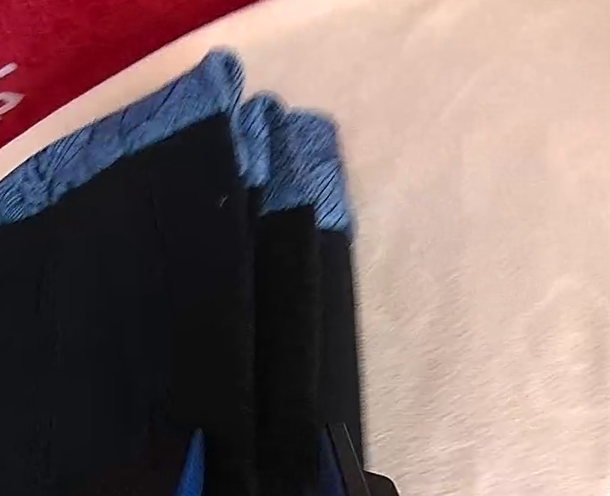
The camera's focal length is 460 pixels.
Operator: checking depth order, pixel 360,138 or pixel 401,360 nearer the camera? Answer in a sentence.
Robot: Of pixel 360,138 and pixel 401,360, the one in front from the camera's view is pixel 401,360.
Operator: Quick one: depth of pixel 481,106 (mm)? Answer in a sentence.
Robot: Pixel 481,106 has a depth from the camera of 191 mm.
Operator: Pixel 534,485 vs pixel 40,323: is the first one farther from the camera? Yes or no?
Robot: no
